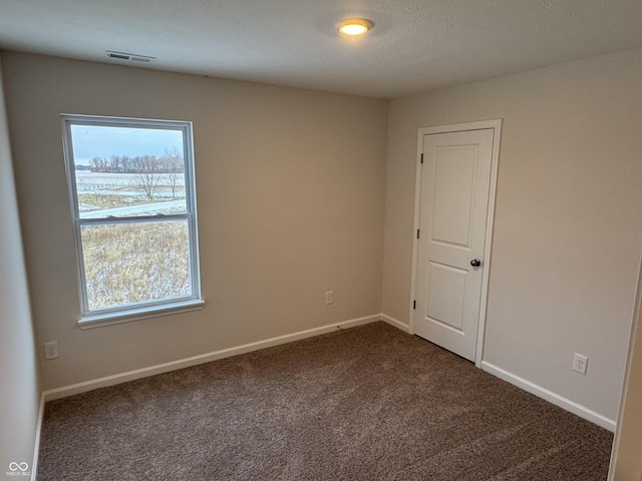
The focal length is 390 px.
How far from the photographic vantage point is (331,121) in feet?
11.8

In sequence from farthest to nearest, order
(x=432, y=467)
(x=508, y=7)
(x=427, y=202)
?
(x=427, y=202)
(x=432, y=467)
(x=508, y=7)

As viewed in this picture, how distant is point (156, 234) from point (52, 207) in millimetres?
697

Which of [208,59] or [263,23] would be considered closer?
[263,23]

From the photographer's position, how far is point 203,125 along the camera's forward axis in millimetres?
2992

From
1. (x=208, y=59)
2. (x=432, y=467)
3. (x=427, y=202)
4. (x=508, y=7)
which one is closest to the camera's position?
(x=508, y=7)

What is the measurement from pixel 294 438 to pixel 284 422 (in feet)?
0.57

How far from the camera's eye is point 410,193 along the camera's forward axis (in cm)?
375

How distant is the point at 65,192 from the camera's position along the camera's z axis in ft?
8.50

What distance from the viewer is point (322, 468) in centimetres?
210

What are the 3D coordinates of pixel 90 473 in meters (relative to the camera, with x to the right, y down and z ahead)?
(-1.22, 1.24, 2.05)

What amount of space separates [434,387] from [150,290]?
2.32 metres

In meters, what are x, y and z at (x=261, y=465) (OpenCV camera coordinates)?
(-0.33, 1.24, 2.12)

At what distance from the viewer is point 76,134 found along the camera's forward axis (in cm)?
265

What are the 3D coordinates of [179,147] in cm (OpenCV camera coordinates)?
(-111, -73, 302)

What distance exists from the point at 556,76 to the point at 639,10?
88cm

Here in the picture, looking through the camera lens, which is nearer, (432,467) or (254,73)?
(432,467)

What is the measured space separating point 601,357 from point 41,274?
12.1 feet

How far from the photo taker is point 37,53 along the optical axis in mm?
2396

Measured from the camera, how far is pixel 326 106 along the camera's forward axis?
3535 mm

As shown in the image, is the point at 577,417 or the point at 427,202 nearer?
the point at 577,417

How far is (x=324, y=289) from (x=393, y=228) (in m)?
0.95

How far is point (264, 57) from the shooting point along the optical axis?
2.46 meters
